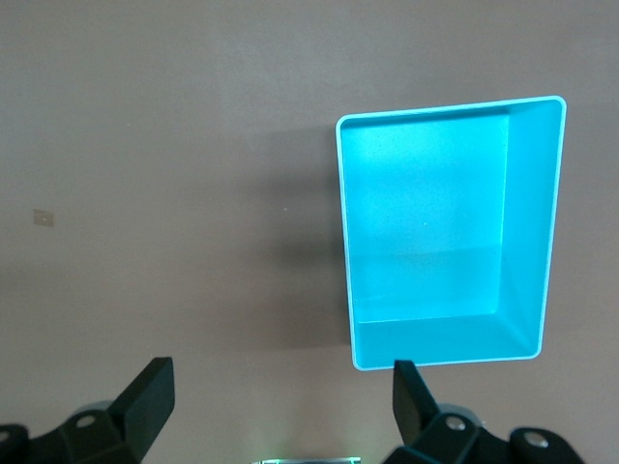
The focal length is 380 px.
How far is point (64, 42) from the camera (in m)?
0.47
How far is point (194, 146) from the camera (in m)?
0.51
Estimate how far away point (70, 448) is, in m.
0.10
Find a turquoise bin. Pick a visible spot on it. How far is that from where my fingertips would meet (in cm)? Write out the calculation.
Where the fingertips would meet: pixel (287, 369), depth: about 16.4 cm
Turquoise bin: pixel (530, 222), depth: about 46.0 cm
Forward = object depth - fingertip depth = 46.0 - 16.4 = 29.6 cm
Right of the fingertips: about 28.1 cm
Down from the fingertips: about -7.3 cm
Distance = sqrt(forward^2 + right^2 + down^2) = sqrt(29.6^2 + 28.1^2 + (-7.3)^2) = 41.5 cm
